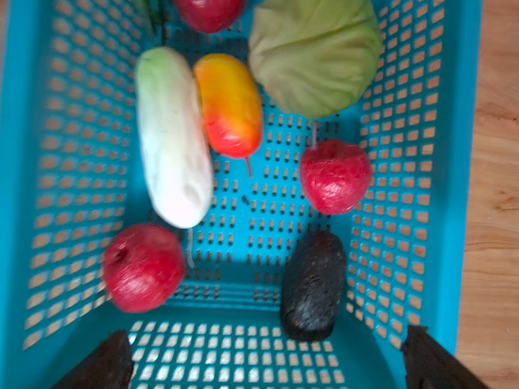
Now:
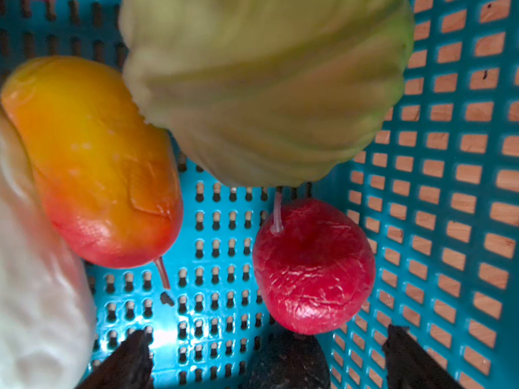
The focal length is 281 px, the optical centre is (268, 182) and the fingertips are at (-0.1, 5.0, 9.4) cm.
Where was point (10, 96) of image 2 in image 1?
[199, 68]
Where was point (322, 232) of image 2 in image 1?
[339, 149]
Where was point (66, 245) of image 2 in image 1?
[207, 143]
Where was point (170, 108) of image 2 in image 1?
[270, 63]
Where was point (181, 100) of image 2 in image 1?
[276, 57]
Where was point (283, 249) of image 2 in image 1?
[317, 156]
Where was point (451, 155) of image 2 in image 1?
[406, 111]
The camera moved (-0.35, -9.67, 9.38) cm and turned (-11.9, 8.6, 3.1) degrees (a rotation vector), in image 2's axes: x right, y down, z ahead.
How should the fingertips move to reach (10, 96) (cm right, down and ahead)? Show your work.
Same point in image 1: (199, 68)
Lens distortion: small
Corrected for the turn = (199, 68) rotated by (11.9, -8.6, -3.1) degrees = (131, -11)
Shift in x = 131 - 10 = 121 px
Pixels from centre = 131 - 268 = -137 px
Depth = (focal length * move right - pixels from centre * move ahead) / shift = (281 * (-0.35) - (-137) * 9.38) / 121 = (-98.35 - (-1285.06)) / 121 = 1186.71 / 121 = 9.8 cm
Right of the camera ≈ -9.0 cm
Down from the camera ≈ -2.8 cm
From the fingertips = (right, down, depth) - fingertips = (-9.0, -2.8, 9.8) - (-0.1, 5.0, 9.4) = (-8.9, -7.8, 0.4) cm
Would the fingertips close on that exact spot? no
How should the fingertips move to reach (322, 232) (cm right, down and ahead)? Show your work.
Same point in image 1: (339, 149)
Lens distortion: small
Corrected for the turn = (339, 149) rotated by (11.9, -8.6, -3.1) degrees = (294, 86)
Shift in y = 86 - 232 = -146 px
Pixels from centre = 86 - 182 = -96 px
Depth = (focal length * move down - pixels from centre * move ahead) / shift = (281 * (-9.67) - (-96) * 9.38) / (-146) = (-2717.27 - (-900.48)) / (-146) = -1816.79 / (-146) = 12.4 cm
Right of the camera = (x - centre x) * depth / focal length = (322 - 268) * 12.4 / 281 = 2.4 cm
Down from the camera = (y - centre y) * depth / focal length = (232 - 182) * 12.4 / 281 = 2.2 cm
From the fingertips = (right, down, depth) - fingertips = (2.4, 2.2, 12.4) - (-0.1, 5.0, 9.4) = (2.5, -2.8, 3.0) cm
Would the fingertips close on that exact spot? no
